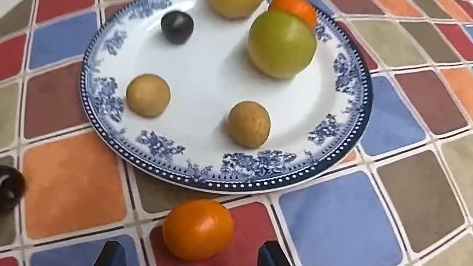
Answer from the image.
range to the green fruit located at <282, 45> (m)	0.18
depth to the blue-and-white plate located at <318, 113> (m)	0.19
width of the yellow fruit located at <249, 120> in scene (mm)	25
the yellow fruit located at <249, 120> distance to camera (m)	0.17
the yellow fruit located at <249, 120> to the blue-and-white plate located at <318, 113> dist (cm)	6
